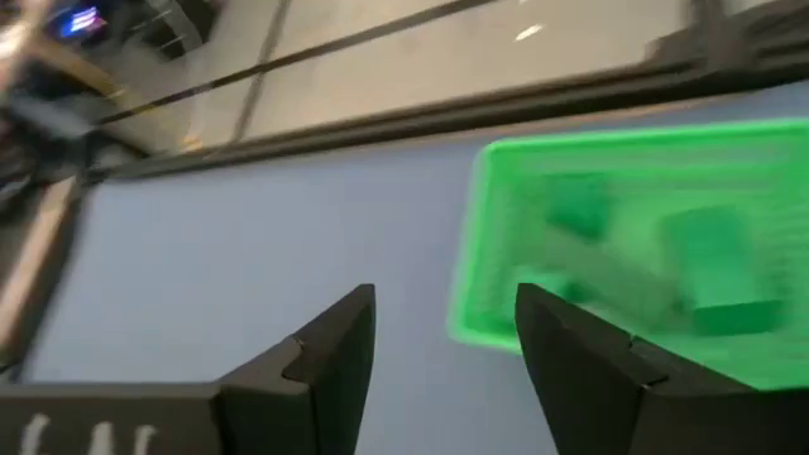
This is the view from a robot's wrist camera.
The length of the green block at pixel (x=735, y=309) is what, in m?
The actual length of the green block at pixel (x=735, y=309) is close to 0.058m.
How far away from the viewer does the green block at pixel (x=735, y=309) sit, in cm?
From where the picture was taken, the green block at pixel (x=735, y=309) is about 17.5cm away.
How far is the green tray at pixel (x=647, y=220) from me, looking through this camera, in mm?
The green tray at pixel (x=647, y=220) lies at roughly 225mm from the camera.
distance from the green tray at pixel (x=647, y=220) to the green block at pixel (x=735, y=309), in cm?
The direct distance between the green tray at pixel (x=647, y=220) and the green block at pixel (x=735, y=309) works out to 6.4cm.
